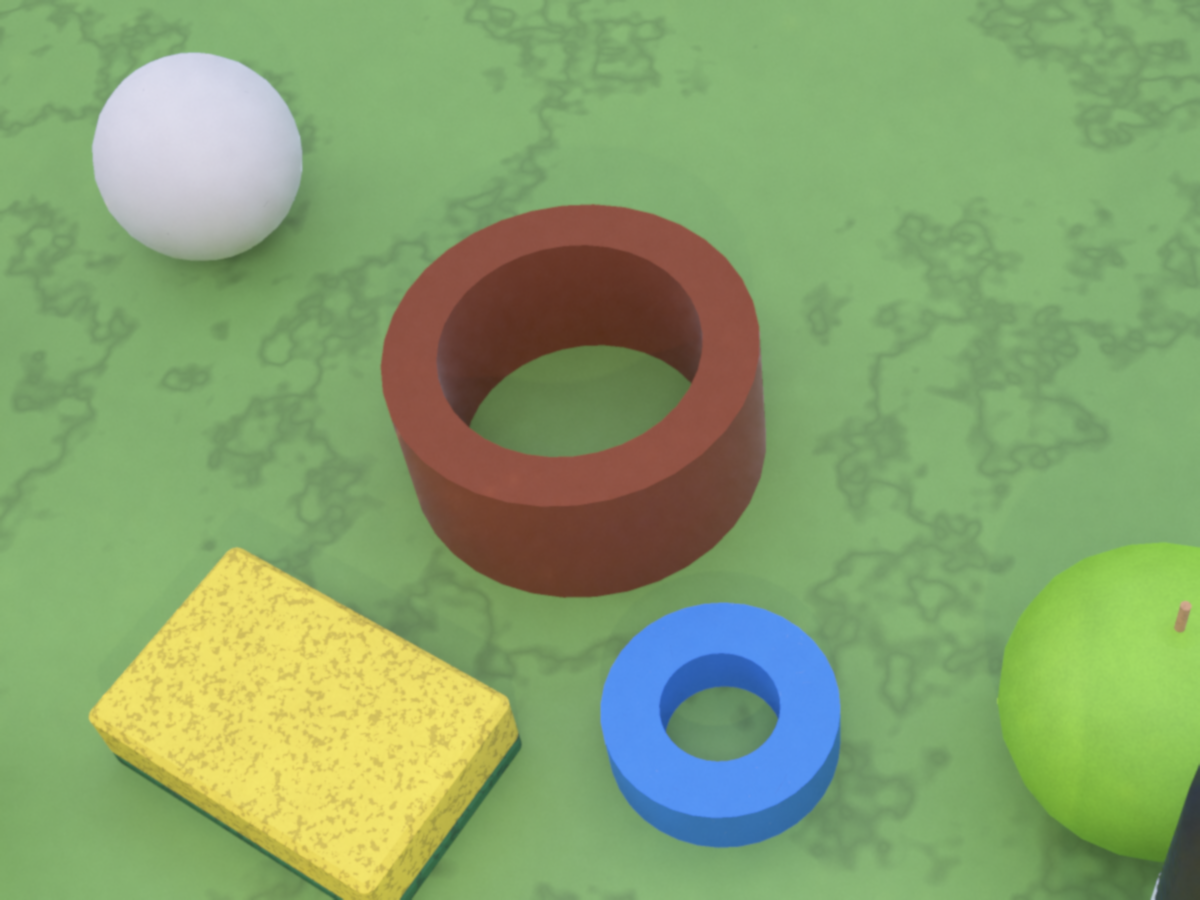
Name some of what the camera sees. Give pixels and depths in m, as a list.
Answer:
- sponge (309, 731): 0.503 m

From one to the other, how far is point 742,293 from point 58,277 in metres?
0.244

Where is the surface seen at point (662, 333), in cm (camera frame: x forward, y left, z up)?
(58.2, -1.9, 3.6)

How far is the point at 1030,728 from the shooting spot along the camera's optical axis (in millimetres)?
456

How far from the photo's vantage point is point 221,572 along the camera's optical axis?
535 mm

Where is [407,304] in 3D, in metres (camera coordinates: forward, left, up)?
(0.556, 0.056, 0.042)

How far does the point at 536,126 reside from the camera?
0.660 meters

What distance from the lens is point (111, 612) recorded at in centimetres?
56.3

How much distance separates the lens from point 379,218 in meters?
0.643

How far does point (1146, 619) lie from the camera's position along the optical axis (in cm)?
44.5

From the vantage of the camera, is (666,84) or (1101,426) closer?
(1101,426)

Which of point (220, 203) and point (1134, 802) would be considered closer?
point (1134, 802)

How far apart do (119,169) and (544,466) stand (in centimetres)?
18.0

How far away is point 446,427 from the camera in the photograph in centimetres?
52.9

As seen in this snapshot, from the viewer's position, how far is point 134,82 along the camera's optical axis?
60.0 cm

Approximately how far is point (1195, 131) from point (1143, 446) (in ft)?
0.423

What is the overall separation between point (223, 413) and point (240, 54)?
16.4 centimetres

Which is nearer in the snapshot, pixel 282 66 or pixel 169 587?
pixel 169 587
